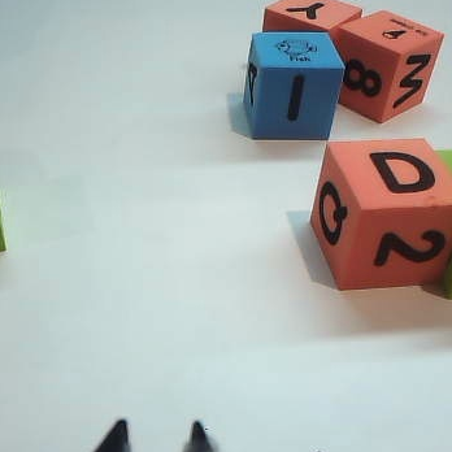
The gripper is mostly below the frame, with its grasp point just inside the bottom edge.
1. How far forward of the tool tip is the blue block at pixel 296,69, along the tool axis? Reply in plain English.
That'd be 27.6cm.
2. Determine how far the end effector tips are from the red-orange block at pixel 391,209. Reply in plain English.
That's about 17.7cm.
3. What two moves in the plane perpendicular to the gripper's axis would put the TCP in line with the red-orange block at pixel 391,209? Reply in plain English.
Aligning the claw with the red-orange block at pixel 391,209 in the gripper frame takes 8.1cm to the right and 4.1cm down.
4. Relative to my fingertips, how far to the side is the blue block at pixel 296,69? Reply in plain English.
Roughly 5.3cm to the right for the blue block at pixel 296,69.
